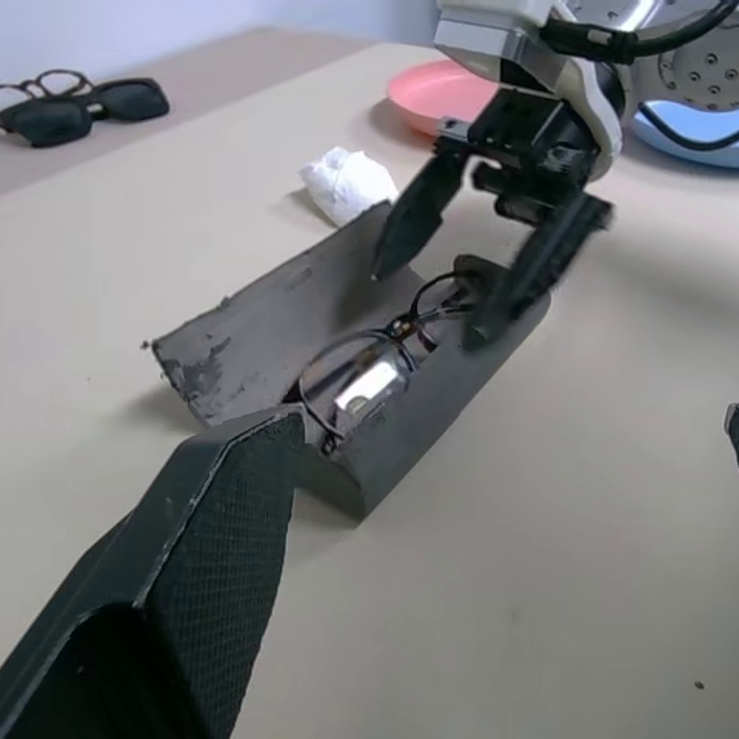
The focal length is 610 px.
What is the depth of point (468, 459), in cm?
25.5
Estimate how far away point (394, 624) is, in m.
0.200
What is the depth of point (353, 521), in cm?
23.1
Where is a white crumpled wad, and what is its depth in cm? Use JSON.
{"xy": [348, 180], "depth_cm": 41.1}
